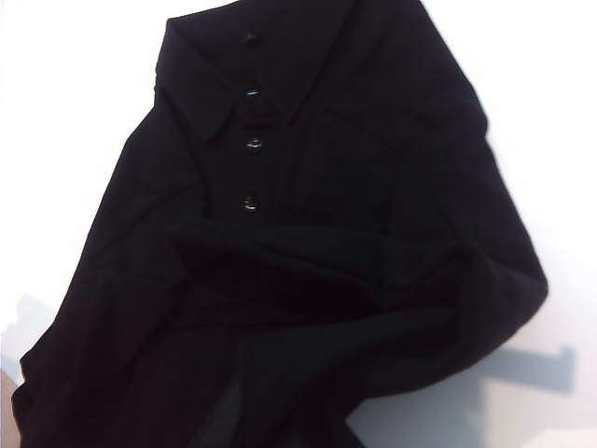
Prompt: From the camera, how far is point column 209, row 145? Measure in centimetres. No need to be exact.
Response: ~32 cm

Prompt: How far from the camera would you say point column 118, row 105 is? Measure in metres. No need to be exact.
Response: ~0.43 m

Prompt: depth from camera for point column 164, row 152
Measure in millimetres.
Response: ~337 mm

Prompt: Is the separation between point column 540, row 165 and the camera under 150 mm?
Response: No

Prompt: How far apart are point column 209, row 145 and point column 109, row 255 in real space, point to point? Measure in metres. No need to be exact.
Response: ~0.11 m

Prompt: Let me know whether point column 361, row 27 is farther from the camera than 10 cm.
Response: Yes

